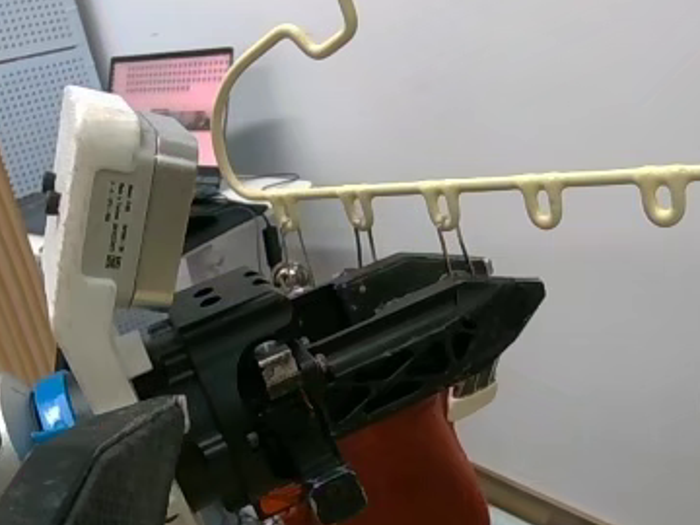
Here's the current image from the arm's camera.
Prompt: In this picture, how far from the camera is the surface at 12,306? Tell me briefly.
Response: 50.5 cm from the camera.

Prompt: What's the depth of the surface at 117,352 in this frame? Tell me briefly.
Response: The surface at 117,352 sits about 18.0 cm away.

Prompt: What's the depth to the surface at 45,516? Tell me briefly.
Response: Somewhere near 6.8 cm.

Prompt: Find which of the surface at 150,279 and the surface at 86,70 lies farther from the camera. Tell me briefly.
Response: The more distant is the surface at 86,70.

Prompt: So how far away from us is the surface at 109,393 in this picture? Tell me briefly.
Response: Approximately 18.0 cm.

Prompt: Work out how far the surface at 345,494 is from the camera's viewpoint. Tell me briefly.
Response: It's roughly 18.7 cm from the lens.

